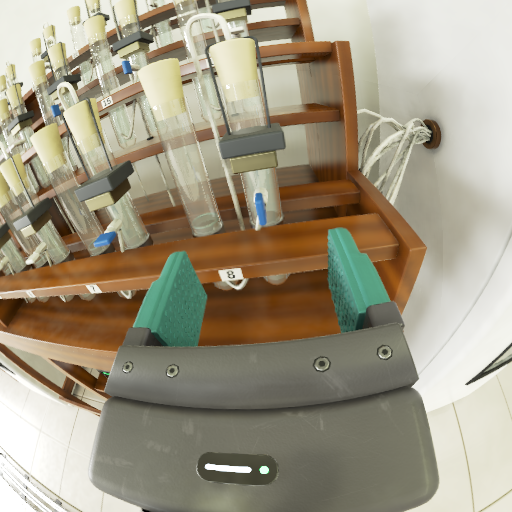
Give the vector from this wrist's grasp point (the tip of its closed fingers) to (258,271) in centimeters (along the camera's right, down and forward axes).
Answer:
(-0.1, 0.6, 5.9)

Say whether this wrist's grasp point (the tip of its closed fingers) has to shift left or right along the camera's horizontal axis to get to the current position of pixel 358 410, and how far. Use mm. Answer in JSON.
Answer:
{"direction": "right", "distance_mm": 22}

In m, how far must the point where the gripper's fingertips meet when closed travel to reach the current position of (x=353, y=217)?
0.126

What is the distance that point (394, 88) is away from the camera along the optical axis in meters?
0.424

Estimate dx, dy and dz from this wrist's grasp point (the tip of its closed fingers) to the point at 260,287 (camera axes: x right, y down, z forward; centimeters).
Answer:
(0.3, 3.3, 15.9)

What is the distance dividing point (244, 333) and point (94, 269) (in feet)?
0.601

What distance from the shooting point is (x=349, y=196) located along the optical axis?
25.1 cm

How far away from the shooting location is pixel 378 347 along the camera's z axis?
5.6 cm

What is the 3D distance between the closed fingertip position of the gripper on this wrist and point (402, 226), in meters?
0.135

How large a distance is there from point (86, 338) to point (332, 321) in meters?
0.326

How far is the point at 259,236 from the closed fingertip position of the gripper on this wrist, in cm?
8.4

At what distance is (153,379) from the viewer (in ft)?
0.200

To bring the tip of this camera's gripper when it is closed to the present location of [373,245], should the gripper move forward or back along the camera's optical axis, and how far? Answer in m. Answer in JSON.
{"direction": "forward", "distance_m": 0.044}

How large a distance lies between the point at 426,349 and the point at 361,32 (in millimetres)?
1112

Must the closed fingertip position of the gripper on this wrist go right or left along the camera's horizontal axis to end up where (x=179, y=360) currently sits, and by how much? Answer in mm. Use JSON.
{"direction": "left", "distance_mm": 26}

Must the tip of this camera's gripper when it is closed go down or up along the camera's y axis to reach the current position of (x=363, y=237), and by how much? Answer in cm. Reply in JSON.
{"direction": "up", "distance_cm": 2.1}

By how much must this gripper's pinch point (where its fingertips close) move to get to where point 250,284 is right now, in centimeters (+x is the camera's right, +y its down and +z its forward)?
(-0.9, 3.0, 16.6)

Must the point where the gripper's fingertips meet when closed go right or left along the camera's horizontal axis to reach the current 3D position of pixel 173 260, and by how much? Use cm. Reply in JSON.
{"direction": "left", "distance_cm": 4.5}

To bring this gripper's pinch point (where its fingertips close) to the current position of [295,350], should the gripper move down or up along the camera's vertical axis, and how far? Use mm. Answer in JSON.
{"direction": "down", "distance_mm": 20}

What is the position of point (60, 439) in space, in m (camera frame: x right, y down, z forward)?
(-1.393, 1.308, 0.913)
